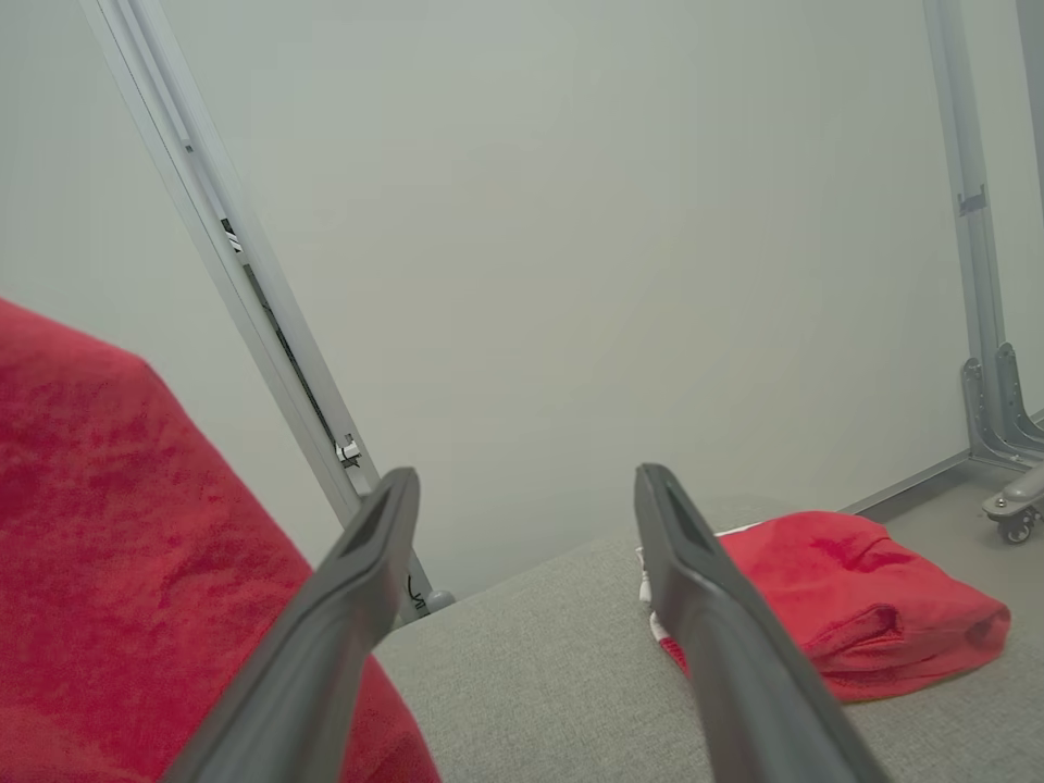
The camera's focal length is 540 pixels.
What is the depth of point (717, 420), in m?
0.79
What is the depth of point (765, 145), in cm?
72.3
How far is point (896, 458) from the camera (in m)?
0.87
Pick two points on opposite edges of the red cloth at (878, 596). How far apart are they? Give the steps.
True size ≈ 12.4 cm
Endpoints: (814, 511), (941, 679)
Size in pixels = √((941 − 814)² + (679 − 511)²) = 211 px
